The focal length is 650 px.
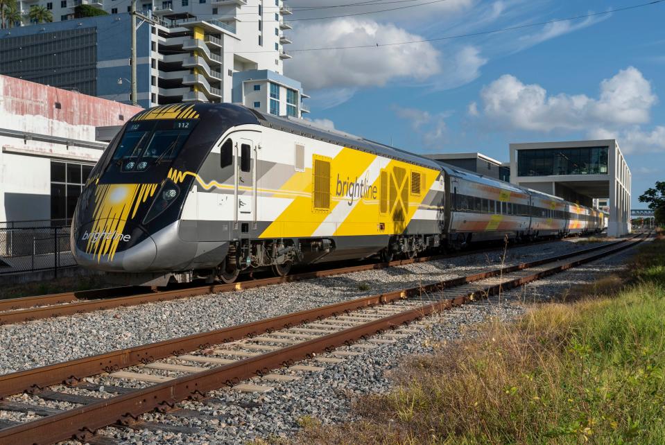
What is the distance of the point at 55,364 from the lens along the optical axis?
243 inches

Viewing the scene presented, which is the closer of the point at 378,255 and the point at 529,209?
the point at 378,255

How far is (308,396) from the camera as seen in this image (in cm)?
586

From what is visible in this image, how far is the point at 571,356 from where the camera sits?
6480 millimetres

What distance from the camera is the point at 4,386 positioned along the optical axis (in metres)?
5.70

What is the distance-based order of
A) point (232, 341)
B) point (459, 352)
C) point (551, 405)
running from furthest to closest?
point (232, 341), point (459, 352), point (551, 405)

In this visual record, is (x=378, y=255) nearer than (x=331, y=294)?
No

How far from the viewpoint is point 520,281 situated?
15641 mm

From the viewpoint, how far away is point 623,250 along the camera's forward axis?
115ft

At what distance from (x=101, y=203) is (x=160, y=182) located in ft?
3.66

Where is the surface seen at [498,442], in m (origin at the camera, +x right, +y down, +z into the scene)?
(1.03, 1.37, 4.06)

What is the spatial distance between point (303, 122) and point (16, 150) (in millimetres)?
10963

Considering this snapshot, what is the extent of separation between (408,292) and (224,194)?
4.12 m

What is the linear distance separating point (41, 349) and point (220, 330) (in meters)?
2.11

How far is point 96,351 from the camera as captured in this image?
7.79 meters

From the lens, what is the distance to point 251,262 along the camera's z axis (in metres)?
13.5

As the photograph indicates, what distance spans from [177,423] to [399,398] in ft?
5.88

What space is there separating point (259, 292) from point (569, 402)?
9.50 meters

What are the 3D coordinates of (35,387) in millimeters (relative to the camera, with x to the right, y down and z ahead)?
(-2667, 1480, 5883)

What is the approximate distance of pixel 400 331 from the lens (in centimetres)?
924

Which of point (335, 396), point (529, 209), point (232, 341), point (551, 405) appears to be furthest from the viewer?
point (529, 209)

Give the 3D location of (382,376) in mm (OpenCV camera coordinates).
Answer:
(506, 1557, 6637)
